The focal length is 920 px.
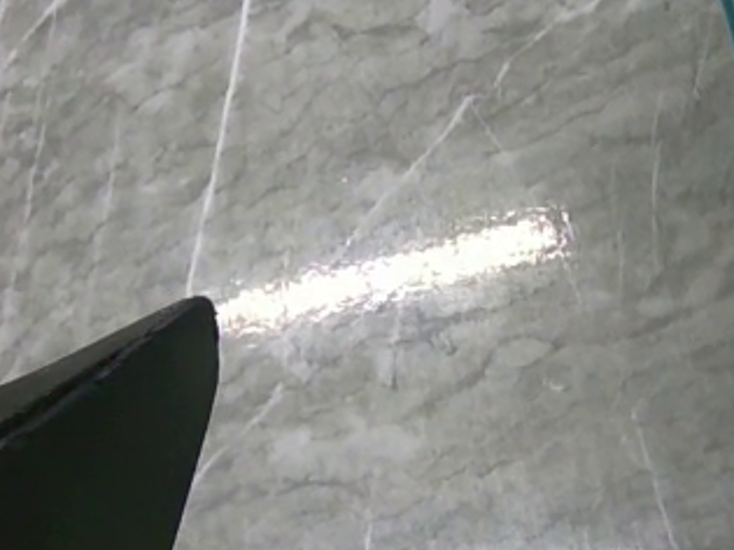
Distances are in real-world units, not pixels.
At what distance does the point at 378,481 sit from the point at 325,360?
0.039m

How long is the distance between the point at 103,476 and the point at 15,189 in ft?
0.823

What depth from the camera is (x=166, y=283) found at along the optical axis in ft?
1.027

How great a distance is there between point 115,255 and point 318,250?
77mm

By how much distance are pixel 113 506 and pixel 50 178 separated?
0.240 m

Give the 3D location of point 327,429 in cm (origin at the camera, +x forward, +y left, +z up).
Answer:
(28.4, 1.1, -4.6)

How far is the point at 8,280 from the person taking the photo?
13.51 inches

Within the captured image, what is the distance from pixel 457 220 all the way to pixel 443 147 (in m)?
0.022

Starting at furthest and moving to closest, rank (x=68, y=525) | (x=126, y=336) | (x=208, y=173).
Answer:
(x=208, y=173), (x=126, y=336), (x=68, y=525)

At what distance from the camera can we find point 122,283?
12.64 inches

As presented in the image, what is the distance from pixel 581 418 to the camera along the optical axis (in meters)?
0.249

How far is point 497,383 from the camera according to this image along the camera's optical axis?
10.24 inches

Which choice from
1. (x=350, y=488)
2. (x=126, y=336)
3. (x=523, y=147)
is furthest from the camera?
(x=350, y=488)

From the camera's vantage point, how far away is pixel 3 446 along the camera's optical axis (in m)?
0.096

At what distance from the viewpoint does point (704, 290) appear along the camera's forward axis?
23.5 centimetres

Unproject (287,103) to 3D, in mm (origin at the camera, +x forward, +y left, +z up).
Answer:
(295, 24, 55)

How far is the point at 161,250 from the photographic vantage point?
314 mm

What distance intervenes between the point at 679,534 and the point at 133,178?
8.14 inches

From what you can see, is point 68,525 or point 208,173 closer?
point 68,525

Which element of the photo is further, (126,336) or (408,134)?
(408,134)

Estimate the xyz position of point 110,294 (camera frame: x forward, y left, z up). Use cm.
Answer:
(32.3, 8.4, -0.6)

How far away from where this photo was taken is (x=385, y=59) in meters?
0.280

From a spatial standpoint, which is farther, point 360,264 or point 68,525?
point 360,264
